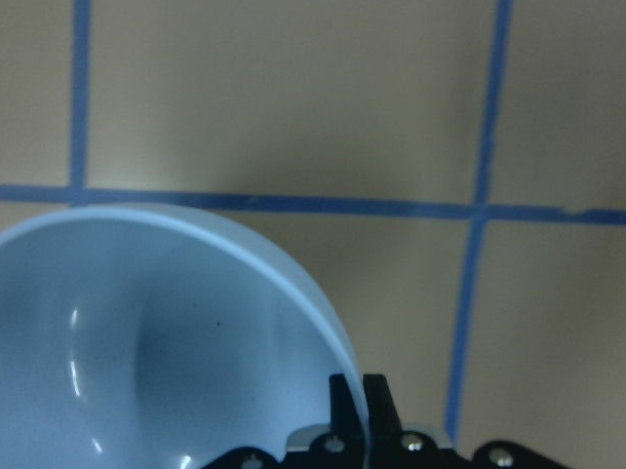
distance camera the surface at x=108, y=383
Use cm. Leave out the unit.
19.7
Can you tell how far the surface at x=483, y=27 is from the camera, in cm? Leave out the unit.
26.2
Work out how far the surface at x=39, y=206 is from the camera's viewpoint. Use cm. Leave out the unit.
27.2
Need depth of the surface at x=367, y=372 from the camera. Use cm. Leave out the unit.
29.7
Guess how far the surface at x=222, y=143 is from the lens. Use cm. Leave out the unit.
26.8
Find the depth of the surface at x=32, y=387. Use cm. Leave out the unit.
18.4
